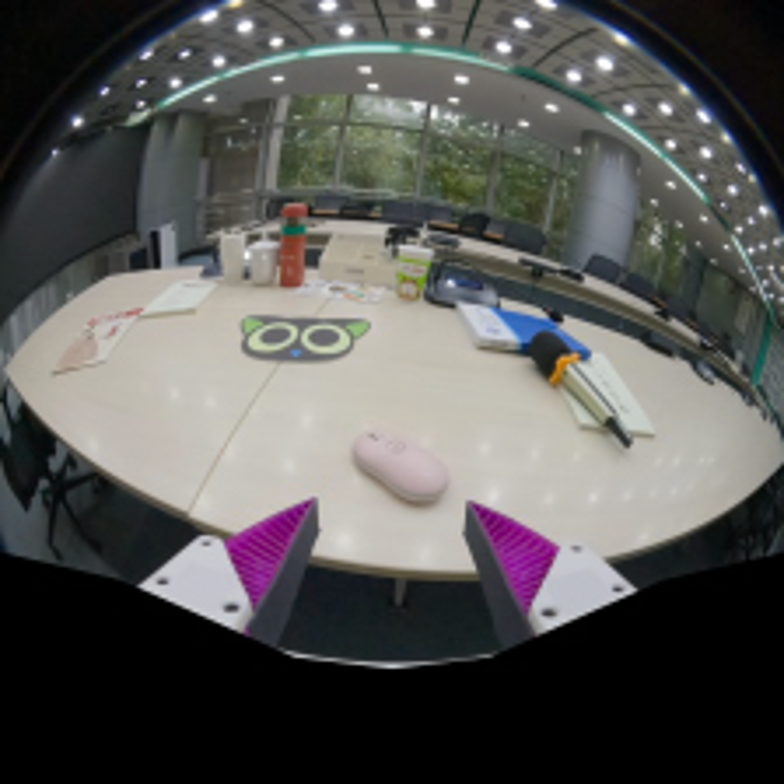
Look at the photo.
Query: What's the grasp width for the pale pink mouse, in meters? A rough figure will do.
Result: 0.05
Query: Compute the norm of the vector from the pale pink mouse at pixel x=400, y=467 to the white round table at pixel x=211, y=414. (Unit: meters) A rough figure will do.
Result: 0.24
